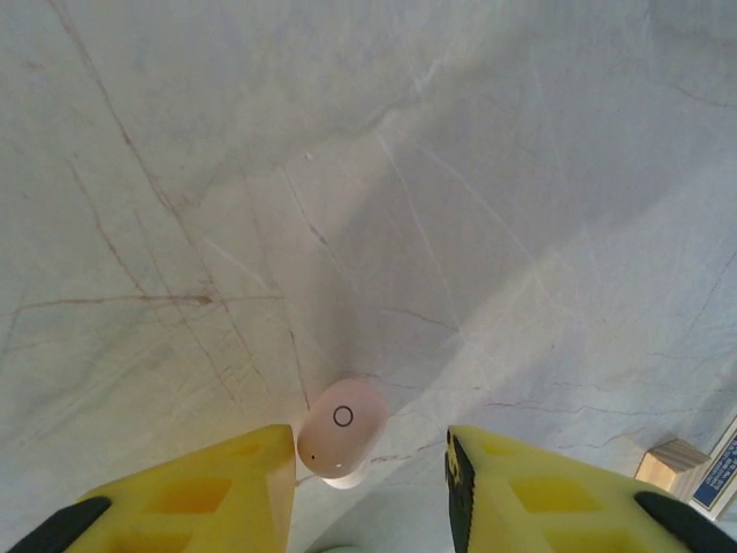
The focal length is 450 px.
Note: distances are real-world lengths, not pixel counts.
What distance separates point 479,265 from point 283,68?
6.2 centimetres

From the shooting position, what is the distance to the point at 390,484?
124 millimetres

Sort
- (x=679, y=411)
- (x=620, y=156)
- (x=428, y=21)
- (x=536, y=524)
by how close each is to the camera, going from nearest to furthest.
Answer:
(x=536, y=524), (x=428, y=21), (x=620, y=156), (x=679, y=411)

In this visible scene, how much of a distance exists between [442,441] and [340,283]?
64mm

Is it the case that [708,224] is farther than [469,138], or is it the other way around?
[708,224]

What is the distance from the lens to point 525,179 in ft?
0.342

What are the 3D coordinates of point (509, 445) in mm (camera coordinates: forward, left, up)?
(79, -26, -29)

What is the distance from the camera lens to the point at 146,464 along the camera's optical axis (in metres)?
0.086

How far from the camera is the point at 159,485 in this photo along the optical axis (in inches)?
2.65

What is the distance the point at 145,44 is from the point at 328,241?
0.042 meters

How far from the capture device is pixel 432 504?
0.137m

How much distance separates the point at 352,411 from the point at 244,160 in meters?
0.052

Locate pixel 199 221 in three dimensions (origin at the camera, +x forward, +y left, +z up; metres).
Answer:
(0.074, 0.027, 0.009)

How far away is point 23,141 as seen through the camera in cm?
5.9

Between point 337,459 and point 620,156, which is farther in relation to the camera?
point 620,156

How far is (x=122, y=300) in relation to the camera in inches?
2.86

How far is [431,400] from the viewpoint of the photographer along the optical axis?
0.118 meters
